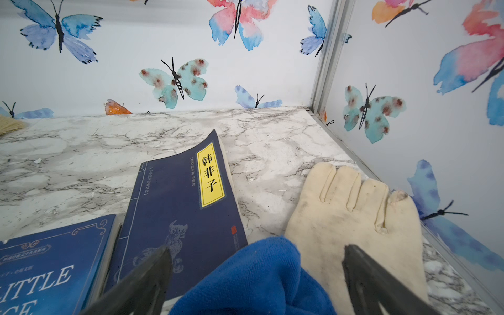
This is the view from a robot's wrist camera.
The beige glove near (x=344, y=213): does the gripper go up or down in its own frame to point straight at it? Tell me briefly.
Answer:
It's down in the gripper's frame.
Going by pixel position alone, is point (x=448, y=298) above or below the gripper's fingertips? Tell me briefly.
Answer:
Point (x=448, y=298) appears below the gripper's fingertips in the frame.
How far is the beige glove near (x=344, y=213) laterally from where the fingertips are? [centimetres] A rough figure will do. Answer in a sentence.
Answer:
With respect to the gripper tips, the lateral displacement of the beige glove near (x=344, y=213) is 11 cm right.
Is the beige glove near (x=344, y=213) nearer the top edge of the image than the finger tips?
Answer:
Yes.
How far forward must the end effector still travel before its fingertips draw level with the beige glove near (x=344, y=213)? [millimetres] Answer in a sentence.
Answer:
The beige glove near (x=344, y=213) lies ahead of the gripper tips, along the gripper axis, by 99 mm.
